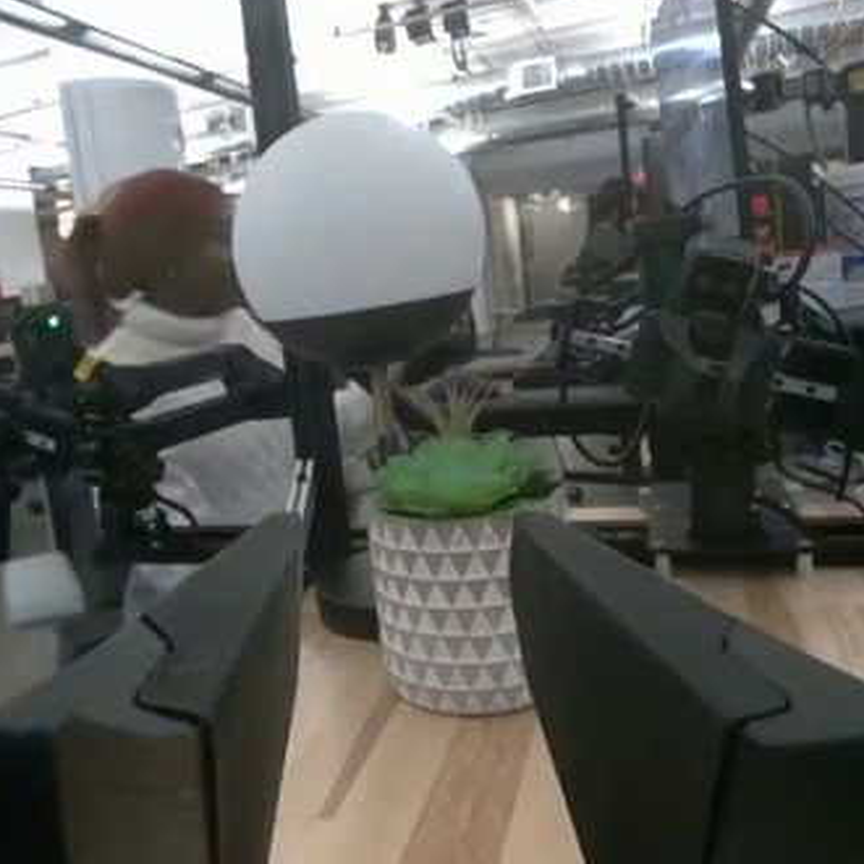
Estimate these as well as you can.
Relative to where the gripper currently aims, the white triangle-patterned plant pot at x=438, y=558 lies 5.5 cm right and 21.8 cm down.
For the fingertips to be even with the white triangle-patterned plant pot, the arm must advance 35.3 cm.
